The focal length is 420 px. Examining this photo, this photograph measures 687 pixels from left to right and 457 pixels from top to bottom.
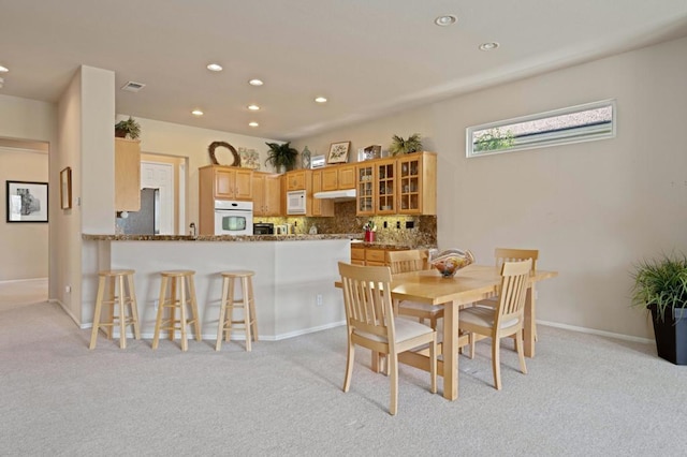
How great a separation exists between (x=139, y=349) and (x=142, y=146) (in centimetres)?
395

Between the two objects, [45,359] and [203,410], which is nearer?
[203,410]

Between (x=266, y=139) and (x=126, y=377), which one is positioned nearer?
(x=126, y=377)

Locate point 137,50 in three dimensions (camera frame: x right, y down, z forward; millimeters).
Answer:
(-1966, -1699, 4062)

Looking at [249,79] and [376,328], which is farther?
[249,79]

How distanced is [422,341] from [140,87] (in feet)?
14.8

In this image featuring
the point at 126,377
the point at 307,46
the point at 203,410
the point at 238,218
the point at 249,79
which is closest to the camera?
the point at 203,410

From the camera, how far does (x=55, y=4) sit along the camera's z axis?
126 inches

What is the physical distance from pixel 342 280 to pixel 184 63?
3068 mm

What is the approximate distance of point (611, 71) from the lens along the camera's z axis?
13.9 ft

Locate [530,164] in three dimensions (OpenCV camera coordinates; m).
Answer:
(2.13, -0.73, 4.83)

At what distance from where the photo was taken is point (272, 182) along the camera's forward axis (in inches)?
311

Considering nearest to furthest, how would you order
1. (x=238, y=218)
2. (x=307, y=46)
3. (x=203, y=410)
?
(x=203, y=410) → (x=307, y=46) → (x=238, y=218)

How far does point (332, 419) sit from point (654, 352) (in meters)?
3.04

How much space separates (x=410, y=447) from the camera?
2.14 meters

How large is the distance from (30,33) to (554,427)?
4.98 metres

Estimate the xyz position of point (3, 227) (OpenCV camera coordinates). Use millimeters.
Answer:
(-6404, -10, 8008)

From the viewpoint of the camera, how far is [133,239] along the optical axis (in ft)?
13.4

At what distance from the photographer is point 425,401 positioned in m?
2.68

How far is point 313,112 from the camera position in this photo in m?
6.32

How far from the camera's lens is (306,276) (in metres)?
4.38

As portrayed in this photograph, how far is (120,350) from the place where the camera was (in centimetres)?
373

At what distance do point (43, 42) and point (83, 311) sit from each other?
8.82 ft
